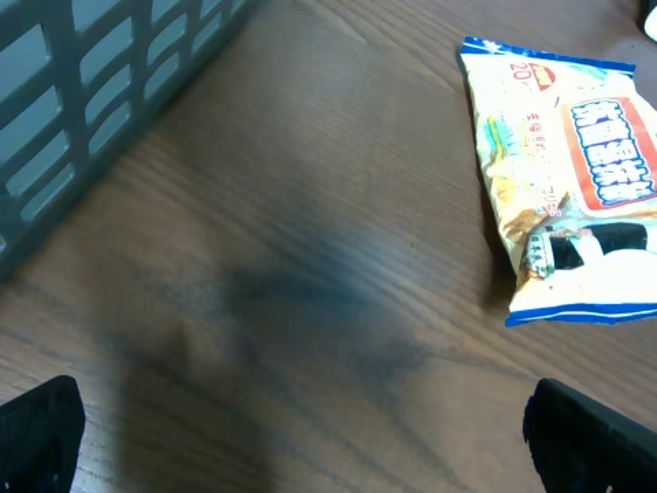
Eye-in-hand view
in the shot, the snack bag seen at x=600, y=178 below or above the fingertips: above
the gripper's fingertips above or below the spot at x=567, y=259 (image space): below
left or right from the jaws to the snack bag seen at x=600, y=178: right
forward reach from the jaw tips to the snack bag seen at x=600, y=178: 17.0 cm
